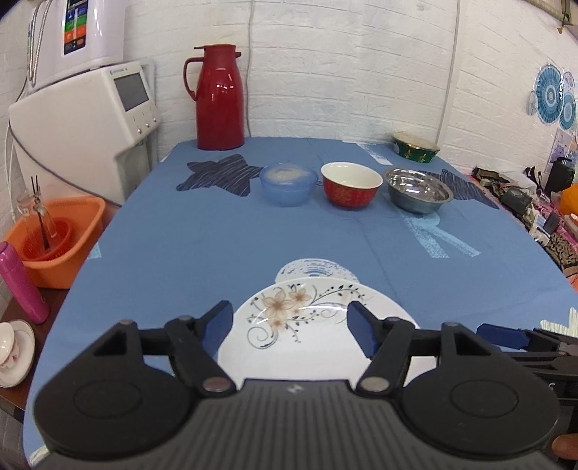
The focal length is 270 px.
camera distance: the point at (140, 67) less than the point at (428, 99)? Answer: Yes
camera distance: the point at (528, 255) less than the point at (266, 107)? Answer: Yes
camera distance: the point at (491, 352) less than the point at (323, 124)? Answer: Yes
